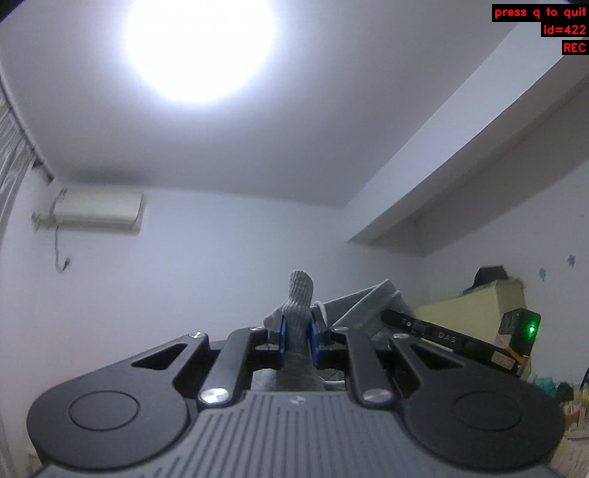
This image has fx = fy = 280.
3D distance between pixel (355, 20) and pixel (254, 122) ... 736 mm
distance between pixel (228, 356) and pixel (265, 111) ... 1386 mm
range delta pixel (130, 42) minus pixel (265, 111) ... -513 mm
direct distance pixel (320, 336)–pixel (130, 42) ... 1309 mm
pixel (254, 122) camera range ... 1307 mm
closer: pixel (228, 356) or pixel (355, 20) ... Pixel (228, 356)
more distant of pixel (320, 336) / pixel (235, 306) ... Pixel (235, 306)
